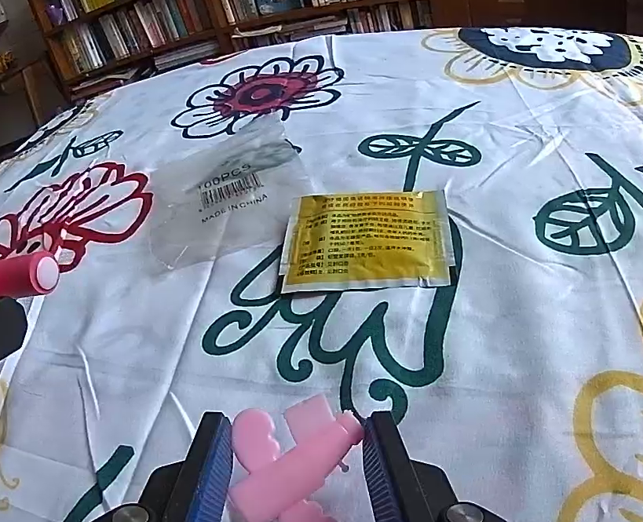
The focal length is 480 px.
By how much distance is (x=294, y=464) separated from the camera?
0.378 ft

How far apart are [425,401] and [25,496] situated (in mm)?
155

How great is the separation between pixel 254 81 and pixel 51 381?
315 mm

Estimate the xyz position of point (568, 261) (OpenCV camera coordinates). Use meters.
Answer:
(0.100, -0.002, 0.179)

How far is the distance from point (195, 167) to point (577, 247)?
0.225 m

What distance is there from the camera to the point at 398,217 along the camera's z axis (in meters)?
0.213

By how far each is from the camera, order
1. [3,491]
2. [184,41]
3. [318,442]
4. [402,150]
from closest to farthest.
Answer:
[318,442]
[3,491]
[402,150]
[184,41]

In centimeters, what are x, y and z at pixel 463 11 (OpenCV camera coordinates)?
(53.9, -94.9, 160.2)

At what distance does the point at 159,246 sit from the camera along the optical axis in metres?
0.237

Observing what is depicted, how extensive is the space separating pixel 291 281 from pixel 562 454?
124mm

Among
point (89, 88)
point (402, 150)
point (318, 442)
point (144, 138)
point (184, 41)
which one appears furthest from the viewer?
point (89, 88)

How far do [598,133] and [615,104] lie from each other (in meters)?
0.052

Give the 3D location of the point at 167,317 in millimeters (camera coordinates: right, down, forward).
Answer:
(-67, 24, 204)

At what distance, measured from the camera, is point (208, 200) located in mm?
261

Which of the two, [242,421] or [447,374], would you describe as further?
[447,374]

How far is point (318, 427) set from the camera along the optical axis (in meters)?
0.123

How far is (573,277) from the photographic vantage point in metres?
0.172

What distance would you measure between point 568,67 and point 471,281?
0.810ft

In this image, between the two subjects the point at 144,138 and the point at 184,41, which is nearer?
the point at 144,138

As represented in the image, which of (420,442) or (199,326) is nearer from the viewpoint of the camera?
(420,442)

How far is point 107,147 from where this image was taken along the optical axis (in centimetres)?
38.4

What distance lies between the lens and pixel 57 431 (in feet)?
0.549

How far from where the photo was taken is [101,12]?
1690 mm
